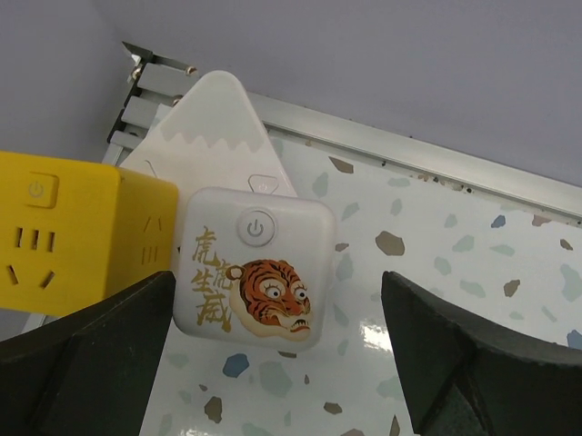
[INFO] depth of the tiger cube @ x=255, y=268: 128mm
[INFO] farther-by the spot at pixel x=378, y=164 vs the spot at pixel x=248, y=146: 46mm
[INFO] sensor-to-spot at pixel x=273, y=388 distance: 202mm
[INFO] lens-to-spot at pixel x=139, y=127 distance: 259mm
[INFO] the spot at pixel x=420, y=157 depth value: 235mm
[INFO] distant one of the spot at pixel x=280, y=116, the spot at pixel x=19, y=65: the spot at pixel x=280, y=116
